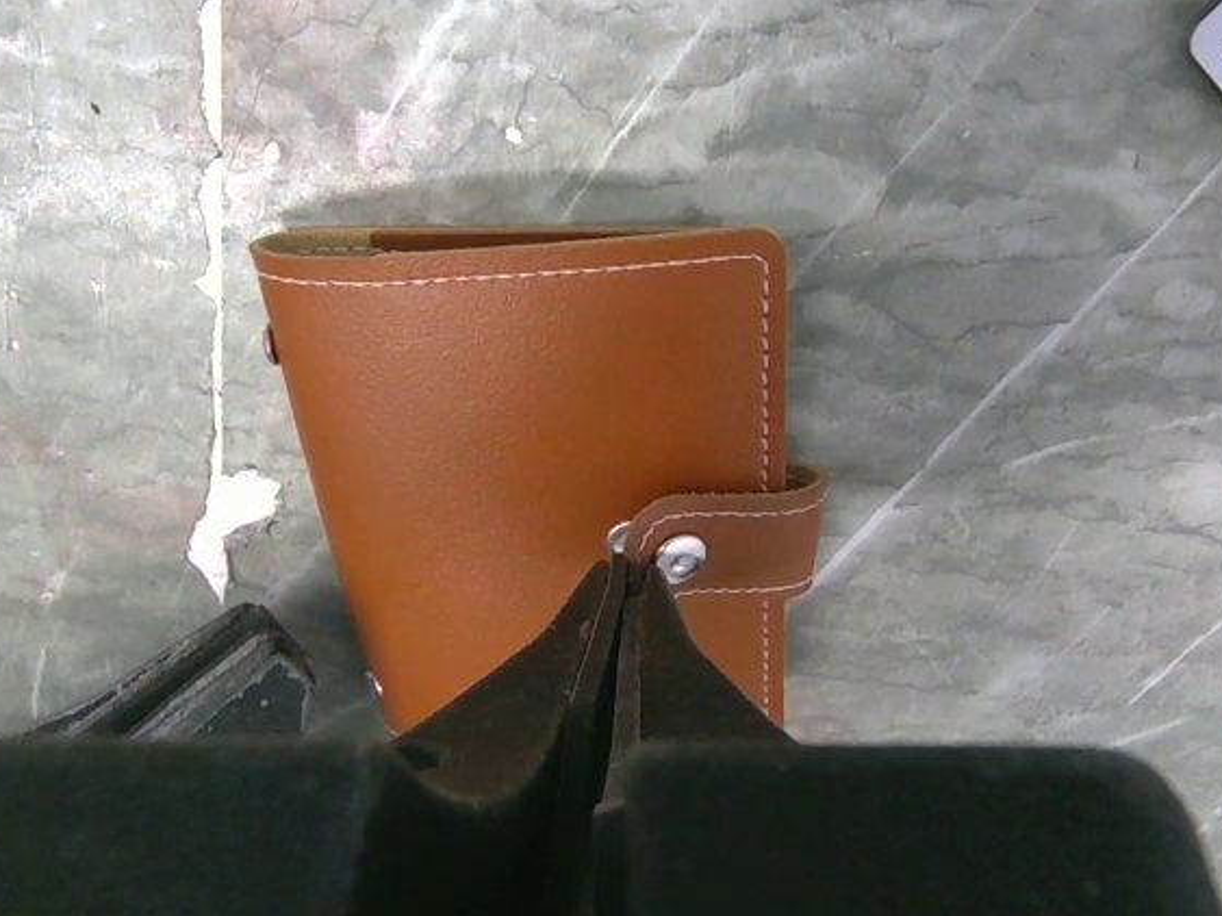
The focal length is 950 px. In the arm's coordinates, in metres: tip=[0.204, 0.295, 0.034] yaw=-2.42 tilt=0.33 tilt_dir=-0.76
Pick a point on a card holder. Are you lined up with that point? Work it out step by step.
Card holder: at (532, 370)
Where the gripper would land: (635, 488)
Error right in the image ≈ -0.013 m
Error up in the image ≈ 0.033 m
Image right, in the arm's axes = (cos(yaw), sin(yaw)) = (cos(-2.42), sin(-2.42)) = (-0.751, -0.661)
Image up, in the arm's axes = (-sin(yaw), cos(yaw)) = (0.661, -0.751)
Move = error right × image right + error up × image up = -0.013 × (-0.751, -0.661) + 0.033 × (0.661, -0.751) = (0.032, -0.016) m
New position = tip + move = (0.204, 0.295) + (0.032, -0.016) = (0.236, 0.279) m
Distance to move = √(0.032² + (-0.016)²) = 0.036 m
Lined up (within 0.02 m)? 0.036 ≥ 0.02, so no
